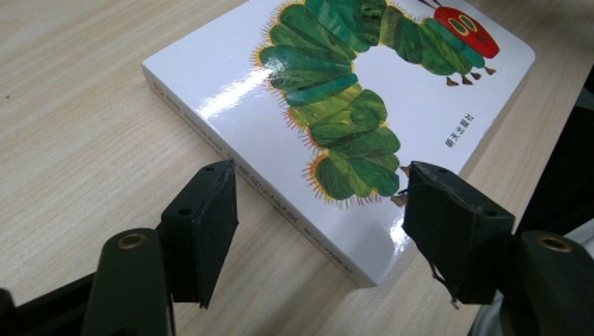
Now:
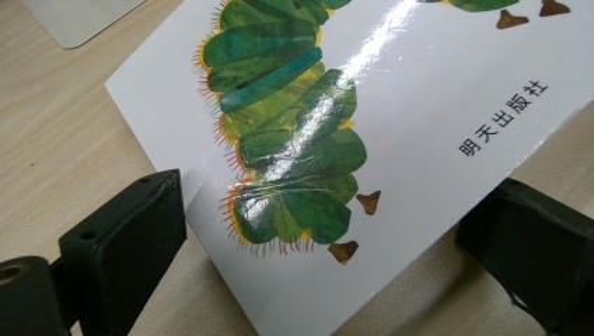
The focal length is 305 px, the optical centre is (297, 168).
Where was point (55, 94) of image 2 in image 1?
[18, 27]
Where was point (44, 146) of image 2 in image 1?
[18, 79]
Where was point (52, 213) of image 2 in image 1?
[49, 144]
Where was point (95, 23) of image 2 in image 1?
out of view
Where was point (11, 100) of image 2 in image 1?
out of view
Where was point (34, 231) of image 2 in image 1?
[30, 161]
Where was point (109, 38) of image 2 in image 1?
out of view
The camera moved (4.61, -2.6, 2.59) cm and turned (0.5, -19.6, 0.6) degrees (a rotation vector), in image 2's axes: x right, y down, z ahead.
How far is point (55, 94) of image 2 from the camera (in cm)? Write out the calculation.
Same point in image 1: (18, 27)
Lens distortion: small
Corrected for the turn = (18, 27) rotated by (-0.5, 19.6, -0.6) degrees = (168, 60)
Disparity in x = 168 − 55 = 113 px
Pixels from centre = 168 − 297 = -129 px
Depth = (focal length × move right − pixels from centre × move ahead) ÷ disparity = (305 × 4.61 − (-129) × 2.59) ÷ 113 = (1406.05 − (-334.11)) ÷ 113 = 1740.16 ÷ 113 = 15.4 cm
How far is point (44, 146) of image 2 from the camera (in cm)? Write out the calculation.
Same point in image 1: (18, 79)
Lens distortion: small
Corrected for the turn = (18, 79) rotated by (-0.5, 19.6, -0.6) degrees = (168, 101)
Disparity in x = 168 − 44 = 124 px
Pixels from centre = 168 − 297 = -129 px
Depth = (focal length × move right − pixels from centre × move ahead) ÷ disparity = (305 × 4.61 − (-129) × 2.59) ÷ 124 = (1406.05 − (-334.11)) ÷ 124 = 1740.16 ÷ 124 = 14.0 cm
